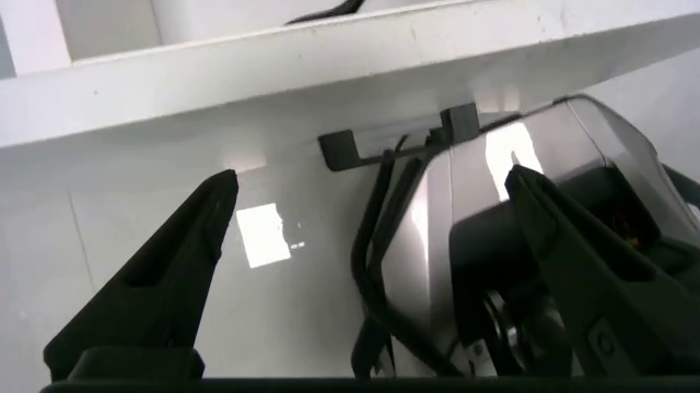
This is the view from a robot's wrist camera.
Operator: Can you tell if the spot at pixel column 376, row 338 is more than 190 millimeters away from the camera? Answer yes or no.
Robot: yes
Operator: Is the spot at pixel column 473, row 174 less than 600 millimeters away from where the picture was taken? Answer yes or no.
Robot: yes
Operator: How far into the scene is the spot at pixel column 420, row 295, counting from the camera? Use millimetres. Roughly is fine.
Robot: 424
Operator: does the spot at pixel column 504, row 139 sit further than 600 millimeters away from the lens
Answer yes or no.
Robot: no
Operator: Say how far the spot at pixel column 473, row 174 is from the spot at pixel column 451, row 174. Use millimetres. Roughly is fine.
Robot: 29
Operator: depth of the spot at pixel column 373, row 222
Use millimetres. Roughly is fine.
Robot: 485
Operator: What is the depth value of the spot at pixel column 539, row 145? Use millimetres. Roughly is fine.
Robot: 449
